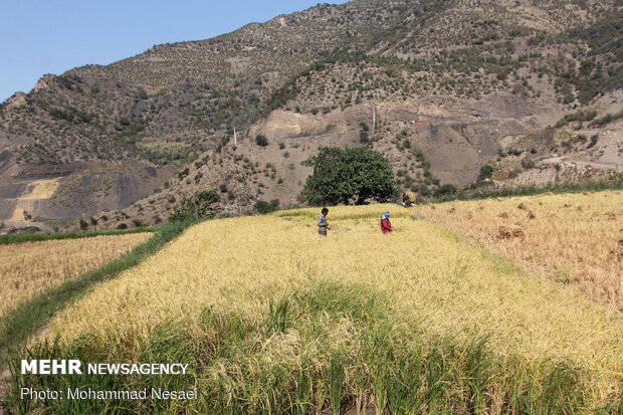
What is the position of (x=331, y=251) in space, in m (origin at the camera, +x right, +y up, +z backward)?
(0.58, -1.31, -10.11)

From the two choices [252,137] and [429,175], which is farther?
[252,137]

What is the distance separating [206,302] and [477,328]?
12.7 ft

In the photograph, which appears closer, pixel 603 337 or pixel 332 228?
pixel 603 337

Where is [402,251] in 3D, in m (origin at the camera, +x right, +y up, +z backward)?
(2.55, -1.24, -9.61)

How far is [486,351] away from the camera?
3.81 metres

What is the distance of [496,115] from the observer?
71.9 meters

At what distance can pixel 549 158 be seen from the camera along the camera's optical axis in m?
55.0

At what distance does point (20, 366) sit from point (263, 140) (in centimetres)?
6844

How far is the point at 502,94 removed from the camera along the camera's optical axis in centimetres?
7450

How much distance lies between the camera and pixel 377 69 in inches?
3127

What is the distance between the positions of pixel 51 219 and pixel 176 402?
7382 centimetres

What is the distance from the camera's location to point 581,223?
13203 mm

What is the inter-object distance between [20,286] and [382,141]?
199 feet

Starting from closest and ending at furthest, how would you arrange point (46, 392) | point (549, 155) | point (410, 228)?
point (46, 392) → point (410, 228) → point (549, 155)

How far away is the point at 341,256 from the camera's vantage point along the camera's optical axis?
30.8 feet

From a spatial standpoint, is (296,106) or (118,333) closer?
(118,333)

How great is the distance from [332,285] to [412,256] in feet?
11.4

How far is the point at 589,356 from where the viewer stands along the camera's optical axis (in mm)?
3820

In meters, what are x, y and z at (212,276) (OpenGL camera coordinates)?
(-2.19, -1.53, -7.58)

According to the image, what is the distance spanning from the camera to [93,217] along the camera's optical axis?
57.9 meters

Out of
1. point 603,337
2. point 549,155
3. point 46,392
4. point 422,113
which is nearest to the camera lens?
point 46,392

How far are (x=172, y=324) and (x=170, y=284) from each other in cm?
277
